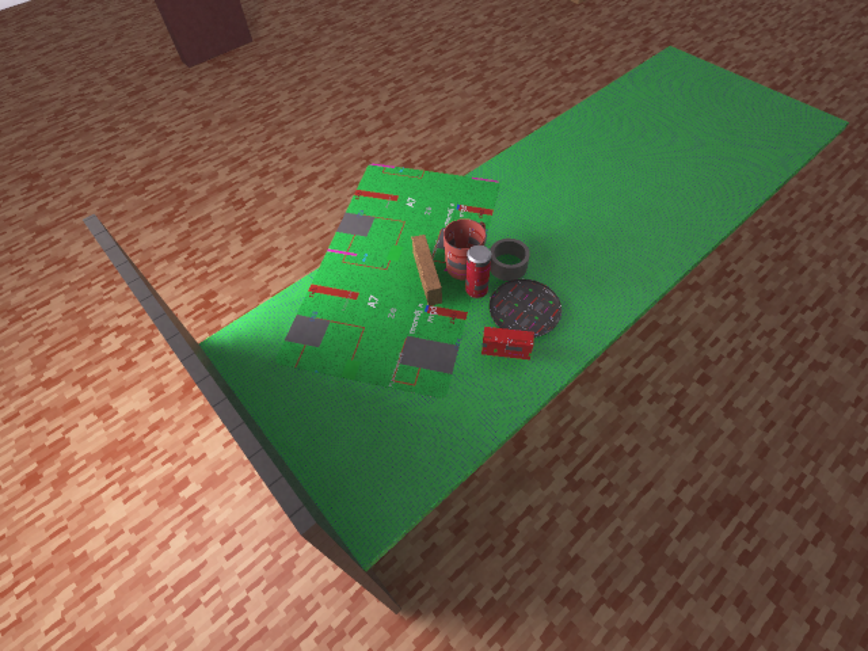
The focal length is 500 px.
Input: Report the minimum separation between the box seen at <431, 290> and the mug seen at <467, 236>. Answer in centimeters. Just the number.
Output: 3.3
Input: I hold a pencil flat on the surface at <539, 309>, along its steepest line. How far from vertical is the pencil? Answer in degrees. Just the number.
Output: 90
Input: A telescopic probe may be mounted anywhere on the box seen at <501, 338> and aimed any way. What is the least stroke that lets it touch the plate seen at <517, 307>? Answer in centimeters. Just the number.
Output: 1.2
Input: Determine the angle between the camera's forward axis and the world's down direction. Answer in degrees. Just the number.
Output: 34
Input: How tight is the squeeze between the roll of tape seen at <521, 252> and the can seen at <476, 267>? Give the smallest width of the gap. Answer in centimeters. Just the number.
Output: 3.6
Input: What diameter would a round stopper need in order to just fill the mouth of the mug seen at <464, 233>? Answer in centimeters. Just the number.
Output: 9.3
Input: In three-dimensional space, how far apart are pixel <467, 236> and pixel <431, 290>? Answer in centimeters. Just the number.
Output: 18.2
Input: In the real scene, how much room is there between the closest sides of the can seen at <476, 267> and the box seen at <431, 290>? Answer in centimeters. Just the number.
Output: 6.4
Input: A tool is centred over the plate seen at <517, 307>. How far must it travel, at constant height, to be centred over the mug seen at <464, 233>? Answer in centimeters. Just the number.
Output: 19.4
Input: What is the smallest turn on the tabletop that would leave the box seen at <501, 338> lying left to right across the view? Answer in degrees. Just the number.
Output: 9
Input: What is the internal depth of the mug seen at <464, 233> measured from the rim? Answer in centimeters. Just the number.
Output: 10.9
